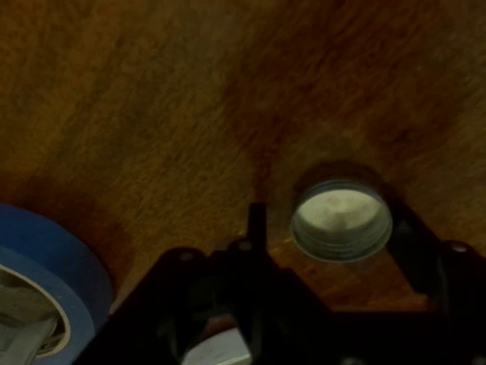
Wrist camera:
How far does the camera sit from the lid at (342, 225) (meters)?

Roughly 0.170 meters.

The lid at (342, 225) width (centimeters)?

4.4 centimeters or so.

